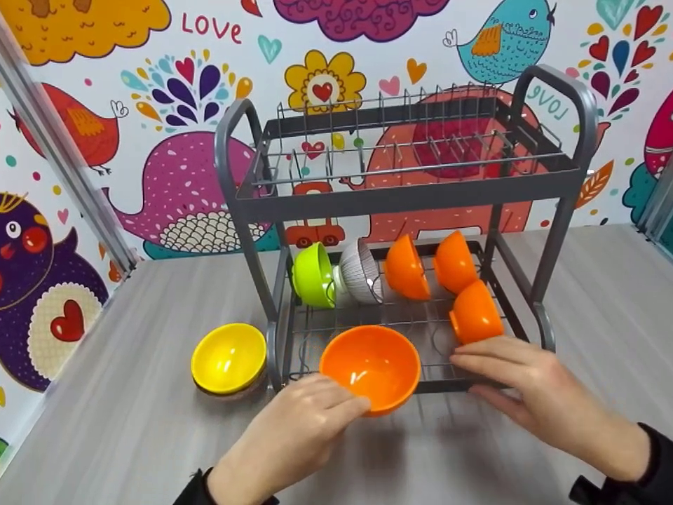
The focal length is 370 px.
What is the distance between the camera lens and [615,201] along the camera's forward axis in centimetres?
78.8

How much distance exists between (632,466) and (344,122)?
2.022 ft

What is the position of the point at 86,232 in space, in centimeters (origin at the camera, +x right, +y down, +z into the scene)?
(-54.6, -4.5, 79.3)

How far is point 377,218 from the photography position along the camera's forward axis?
82.5 centimetres

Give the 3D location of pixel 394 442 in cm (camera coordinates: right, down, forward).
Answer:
(7.8, 25.4, 49.6)

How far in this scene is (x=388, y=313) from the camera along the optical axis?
26.04 inches

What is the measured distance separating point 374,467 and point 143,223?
2.305ft

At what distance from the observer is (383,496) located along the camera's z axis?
0.45 meters

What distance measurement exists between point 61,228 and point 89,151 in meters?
0.17

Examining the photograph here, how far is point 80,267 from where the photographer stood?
772 millimetres

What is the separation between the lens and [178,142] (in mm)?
718

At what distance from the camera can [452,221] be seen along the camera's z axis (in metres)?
0.83

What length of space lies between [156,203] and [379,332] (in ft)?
2.00

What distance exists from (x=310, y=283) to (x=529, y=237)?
1.726 feet

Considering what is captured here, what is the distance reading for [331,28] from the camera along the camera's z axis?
0.59m

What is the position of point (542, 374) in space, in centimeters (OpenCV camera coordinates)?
(18.9, 11.1, 33.9)

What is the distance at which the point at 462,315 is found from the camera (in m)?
0.50
